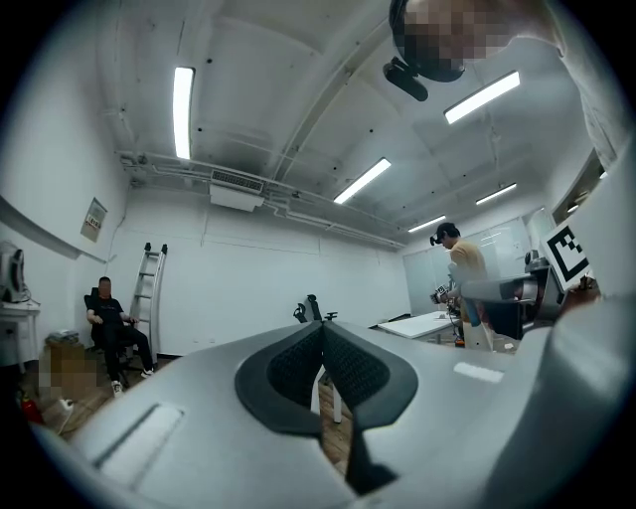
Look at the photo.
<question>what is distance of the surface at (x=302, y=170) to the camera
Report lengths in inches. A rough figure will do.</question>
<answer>404 in.</answer>
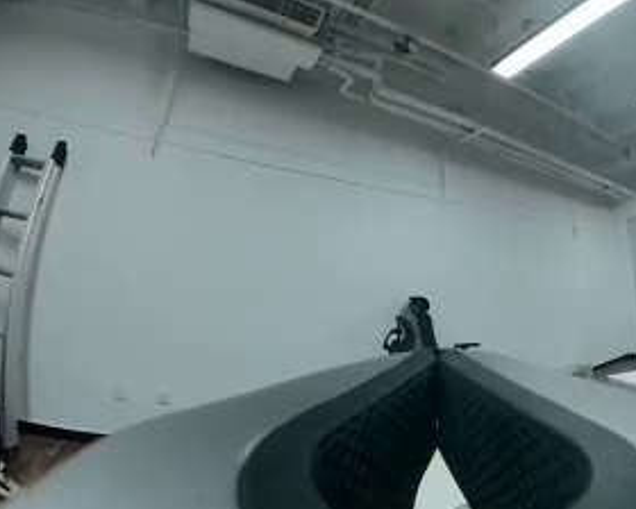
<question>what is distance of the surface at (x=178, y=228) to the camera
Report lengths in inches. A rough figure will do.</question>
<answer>366 in.</answer>
